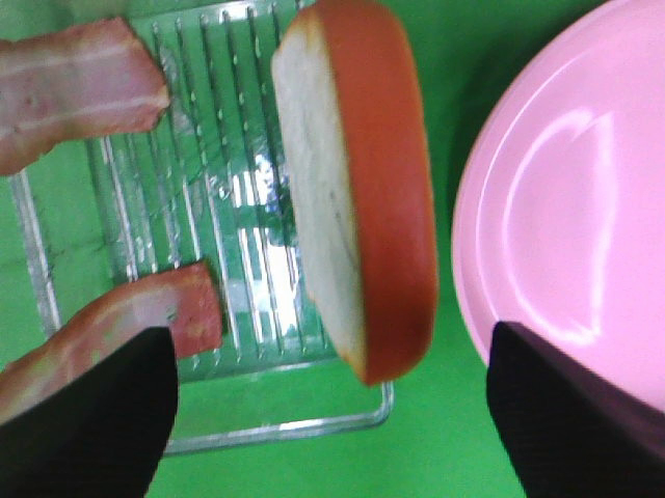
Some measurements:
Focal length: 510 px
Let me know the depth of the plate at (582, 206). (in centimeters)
The camera is 23.8 centimeters from the plate at (582, 206).
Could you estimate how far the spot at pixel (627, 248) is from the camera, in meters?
That's 0.241 meters.
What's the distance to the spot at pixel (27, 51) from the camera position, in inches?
Maybe 8.2 inches.
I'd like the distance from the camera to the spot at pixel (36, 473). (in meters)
It's about 0.065 meters away.
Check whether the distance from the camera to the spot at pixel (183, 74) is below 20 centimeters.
No.
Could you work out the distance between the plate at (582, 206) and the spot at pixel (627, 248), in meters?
Around 0.030 meters.
